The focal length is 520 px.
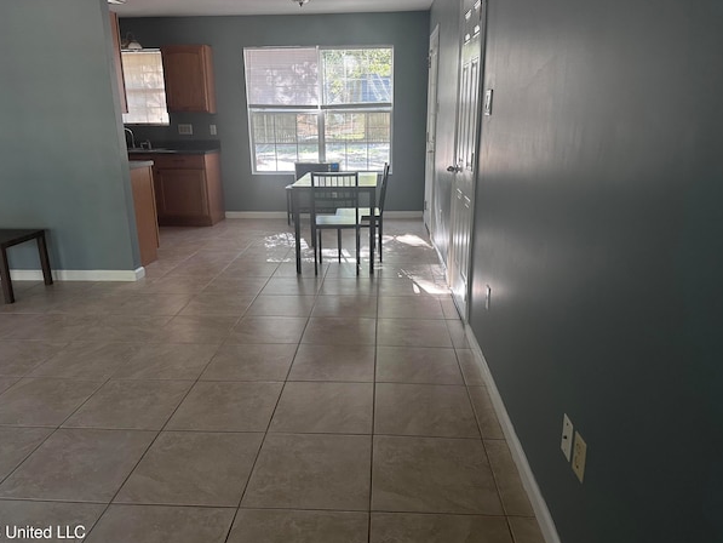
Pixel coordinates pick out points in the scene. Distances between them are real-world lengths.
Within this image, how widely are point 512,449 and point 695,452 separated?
1.25m

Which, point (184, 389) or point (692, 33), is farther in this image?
point (184, 389)

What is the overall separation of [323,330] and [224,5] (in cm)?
439

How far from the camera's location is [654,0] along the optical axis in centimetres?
103

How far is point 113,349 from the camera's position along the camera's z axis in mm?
3019

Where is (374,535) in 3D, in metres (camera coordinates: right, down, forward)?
(0.04, 0.84, 1.66)

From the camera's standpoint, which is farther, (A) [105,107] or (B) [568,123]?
(A) [105,107]

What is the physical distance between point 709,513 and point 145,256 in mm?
4677

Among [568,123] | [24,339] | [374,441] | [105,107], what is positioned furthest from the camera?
[105,107]

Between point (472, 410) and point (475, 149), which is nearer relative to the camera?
point (472, 410)

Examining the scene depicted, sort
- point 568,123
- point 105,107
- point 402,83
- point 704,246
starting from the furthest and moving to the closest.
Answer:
point 402,83 > point 105,107 > point 568,123 > point 704,246

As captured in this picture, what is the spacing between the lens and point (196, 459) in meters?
2.03

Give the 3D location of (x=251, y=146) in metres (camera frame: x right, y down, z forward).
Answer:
(-1.46, -1.66, 6.89)

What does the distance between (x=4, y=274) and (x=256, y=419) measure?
2.58m

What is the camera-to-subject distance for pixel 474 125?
2993 millimetres

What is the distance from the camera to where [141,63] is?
6533 millimetres

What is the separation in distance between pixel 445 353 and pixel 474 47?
5.87 feet

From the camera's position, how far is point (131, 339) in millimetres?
3152

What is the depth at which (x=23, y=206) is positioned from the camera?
415cm

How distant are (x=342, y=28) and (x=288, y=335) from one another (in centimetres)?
473

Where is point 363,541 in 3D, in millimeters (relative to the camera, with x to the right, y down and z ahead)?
(7, 844, 1642)

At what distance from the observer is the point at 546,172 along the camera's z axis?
1.70 meters

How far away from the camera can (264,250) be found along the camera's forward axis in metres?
5.33
